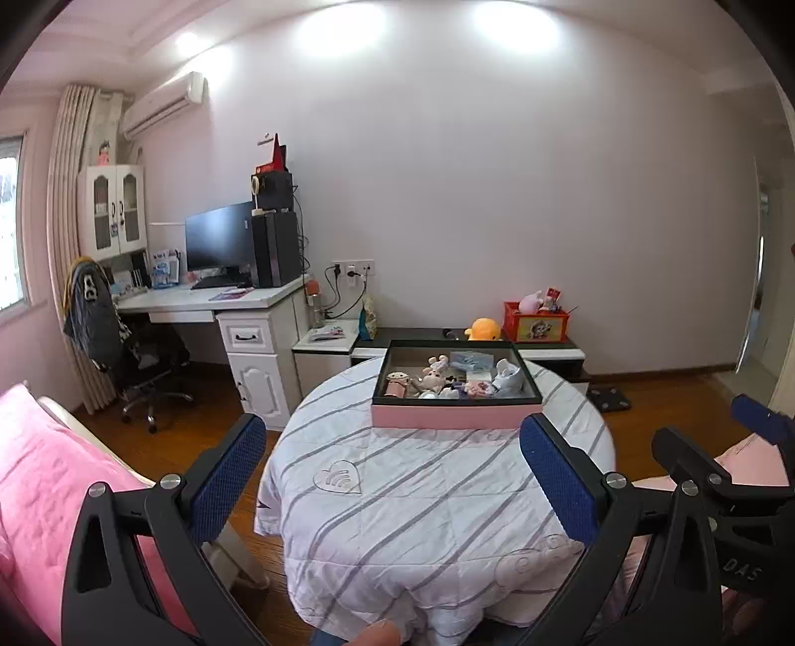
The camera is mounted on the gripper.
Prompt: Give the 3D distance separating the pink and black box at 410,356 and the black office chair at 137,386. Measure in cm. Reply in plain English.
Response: Around 167.4cm, point to point.

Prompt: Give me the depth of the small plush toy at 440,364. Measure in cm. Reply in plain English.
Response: Depth: 58.1cm.

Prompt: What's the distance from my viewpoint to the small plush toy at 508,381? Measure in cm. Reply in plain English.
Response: Looks like 53.7cm.

